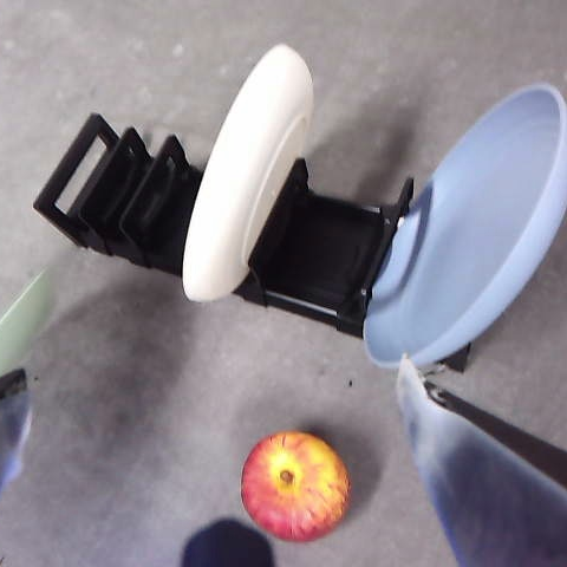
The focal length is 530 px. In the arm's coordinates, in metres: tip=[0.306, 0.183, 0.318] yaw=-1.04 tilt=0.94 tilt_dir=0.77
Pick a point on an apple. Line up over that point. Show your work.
Apple: at (295, 481)
Spot straight below the gripper: (332, 514)
Offset right in the picture ~ -0.020 m
Offset up in the picture ~ 0.020 m
Picture right, in the arm's axes = (cos(yaw), sin(yaw)) = (cos(-1.04), sin(-1.04)) = (0.506, -0.862)
Picture up, in the arm's axes = (-sin(yaw), cos(yaw)) = (0.862, 0.506)
Move = offset right * picture right + offset up * picture up = -0.020 * (0.506, -0.862) + 0.020 * (0.862, 0.506) = (0.007, 0.027) m
Goal = tip + move = (0.306, 0.183) + (0.007, 0.027) = (0.313, 0.210) m
Distance to move = sqrt(0.007**2 + 0.027**2) = 0.028 m
Lined up already (within 0.02 m)? 0.028 >= 0.02, so no
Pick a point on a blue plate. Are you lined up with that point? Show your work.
Blue plate: at (476, 233)
Spot straight below the gripper: (332, 514)
Offset right in the picture ~ 0.117 m
Offset up in the picture ~ 0.167 m
Picture right, in the arm's axes = (cos(yaw), sin(yaw)) = (cos(-1.04), sin(-1.04)) = (0.506, -0.862)
Picture up, in the arm's axes = (-sin(yaw), cos(yaw)) = (0.862, 0.506)
Move = offset right * picture right + offset up * picture up = 0.117 * (0.506, -0.862) + 0.167 * (0.862, 0.506) = (0.203, -0.016) m
Goal = tip + move = (0.306, 0.183) + (0.203, -0.016) = (0.509, 0.167) m
Distance to move = sqrt(0.203**2 + (-0.016)**2) = 0.204 m
Lined up (within 0.02 m)? 0.204 >= 0.02, so no
